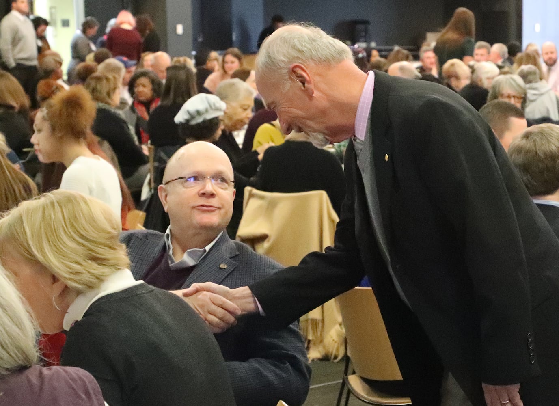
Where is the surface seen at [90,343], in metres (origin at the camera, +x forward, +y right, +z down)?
(1.55, -0.38, 0.28)

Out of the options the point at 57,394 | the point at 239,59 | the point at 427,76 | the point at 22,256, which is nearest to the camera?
the point at 57,394

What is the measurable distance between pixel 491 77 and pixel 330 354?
11.1 ft

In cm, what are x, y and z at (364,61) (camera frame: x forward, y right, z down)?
(664, 73, -122)

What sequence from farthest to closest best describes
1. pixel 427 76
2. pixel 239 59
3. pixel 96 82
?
pixel 239 59, pixel 427 76, pixel 96 82

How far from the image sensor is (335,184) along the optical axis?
4.28 meters

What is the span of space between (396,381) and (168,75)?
3.43 metres

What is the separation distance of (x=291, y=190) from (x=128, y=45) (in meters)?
5.96

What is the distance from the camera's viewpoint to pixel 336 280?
213 cm

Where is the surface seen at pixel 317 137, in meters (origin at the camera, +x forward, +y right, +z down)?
(1.81, 0.09, -0.15)

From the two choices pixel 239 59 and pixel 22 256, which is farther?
pixel 239 59

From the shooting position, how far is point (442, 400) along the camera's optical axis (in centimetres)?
196

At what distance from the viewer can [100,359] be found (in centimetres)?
154

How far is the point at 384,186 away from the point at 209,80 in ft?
22.2

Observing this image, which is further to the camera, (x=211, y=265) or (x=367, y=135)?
(x=211, y=265)

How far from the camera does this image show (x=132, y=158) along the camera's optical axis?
553cm

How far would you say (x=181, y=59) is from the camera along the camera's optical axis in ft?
26.0

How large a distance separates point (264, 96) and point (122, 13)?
936cm

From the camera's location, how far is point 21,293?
5.54 ft

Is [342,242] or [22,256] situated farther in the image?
[342,242]

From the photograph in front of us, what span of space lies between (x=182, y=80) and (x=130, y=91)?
4.66ft

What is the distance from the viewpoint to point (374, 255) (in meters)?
1.83

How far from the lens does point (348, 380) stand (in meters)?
3.11
